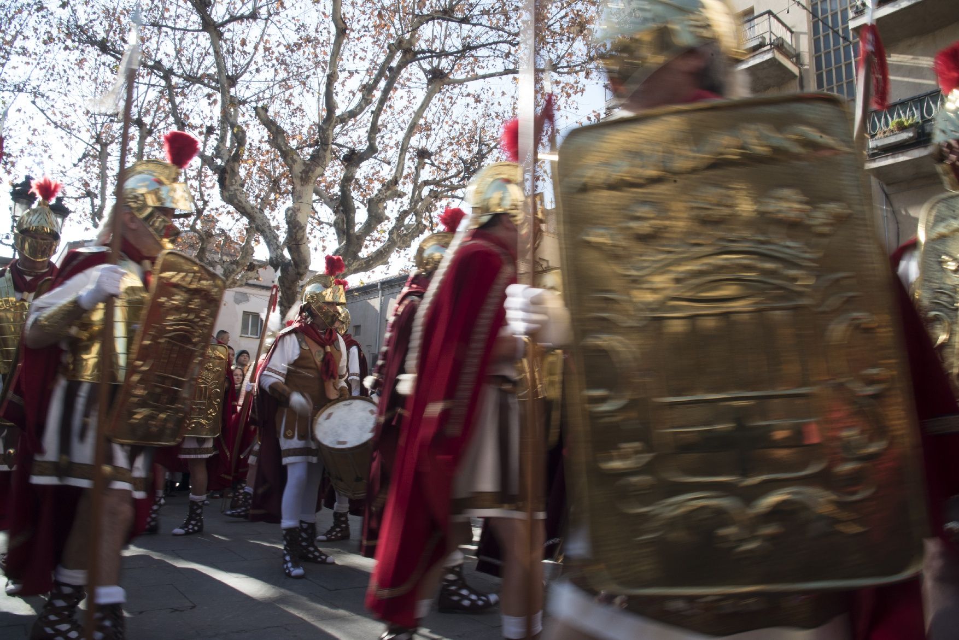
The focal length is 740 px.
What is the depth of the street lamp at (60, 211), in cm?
721.1
